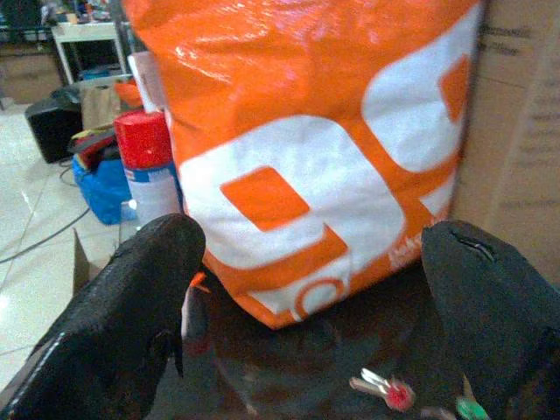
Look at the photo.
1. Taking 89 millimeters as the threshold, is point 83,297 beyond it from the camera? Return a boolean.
False
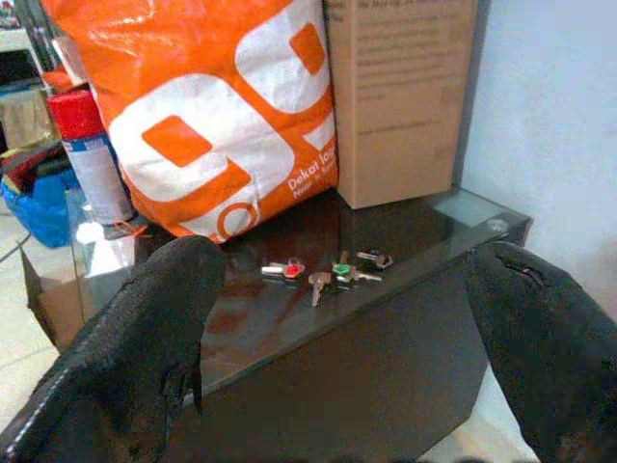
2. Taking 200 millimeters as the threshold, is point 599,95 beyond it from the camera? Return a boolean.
True
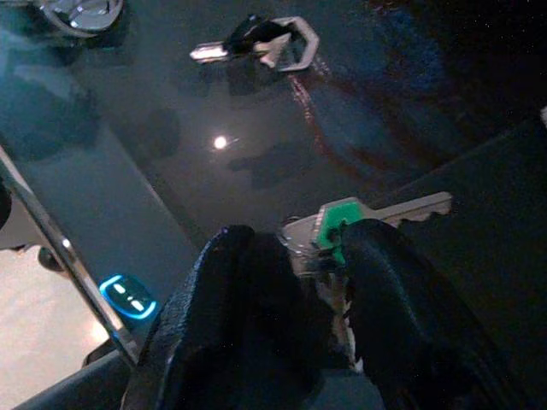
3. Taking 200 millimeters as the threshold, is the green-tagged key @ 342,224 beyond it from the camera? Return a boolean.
False
